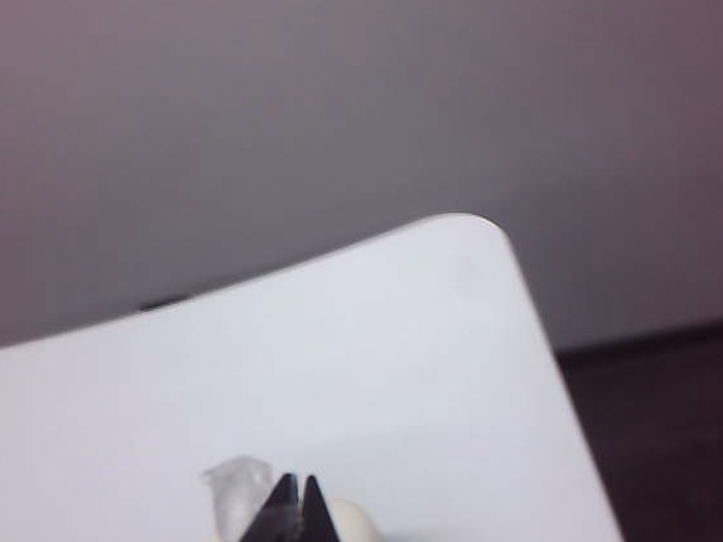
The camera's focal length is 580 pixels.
Question: At what distance from the camera does the spot at (641,56) appear (mm)? Tell me briefly.
Answer: The spot at (641,56) sits about 718 mm away.

Question: Depth of the spot at (603,94) from the viewer (mm)? Tell me briefly.
Answer: Looks like 750 mm.

Question: distance from camera to the spot at (17,202) (mm)? Tell me briefly.
Answer: The depth is 814 mm.

Question: Find the distance between the spot at (401,373) and the camera. I need it in mm. Tell me briefly.
Answer: Close to 385 mm.

Question: Is distance camera to the spot at (80,112) smaller than 300 mm? Answer yes or no.
Answer: No.

Question: How far is it from the spot at (606,197) over to the spot at (17,202) (mm)? Tell me briefly.
Answer: About 842 mm apart.

